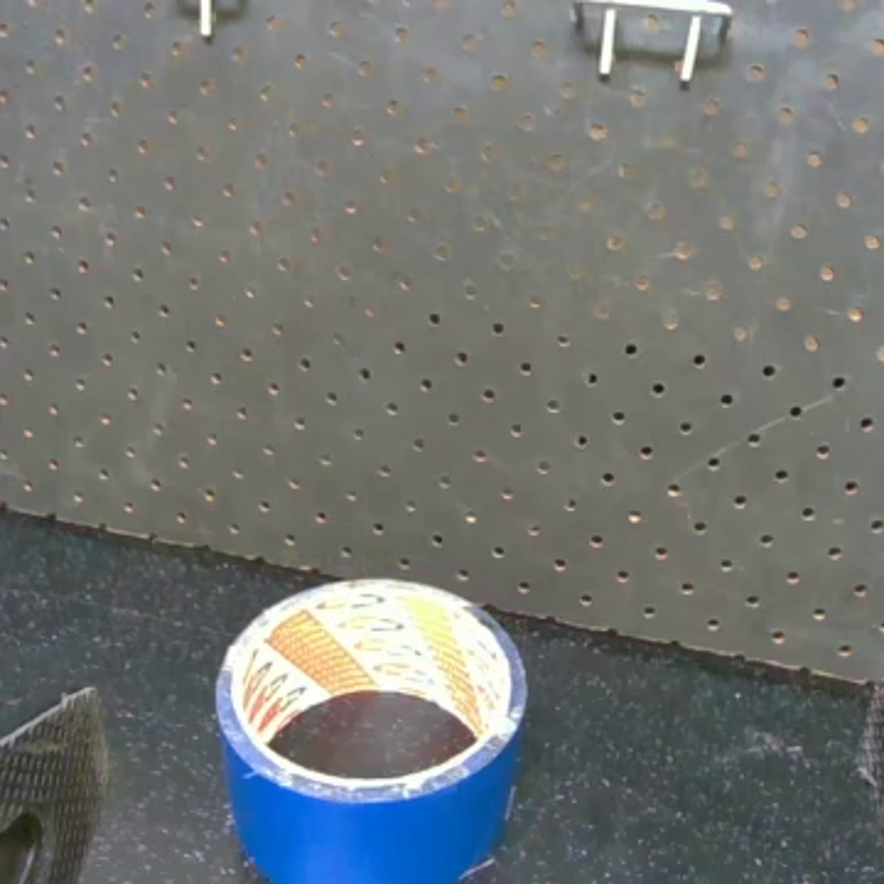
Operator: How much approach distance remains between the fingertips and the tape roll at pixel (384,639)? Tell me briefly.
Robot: Something like 5.6 inches.
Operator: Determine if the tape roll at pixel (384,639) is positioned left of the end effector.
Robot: Yes
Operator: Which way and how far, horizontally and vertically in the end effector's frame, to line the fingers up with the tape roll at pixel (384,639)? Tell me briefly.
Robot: Go 1.5 inches left and 4.6 inches down.
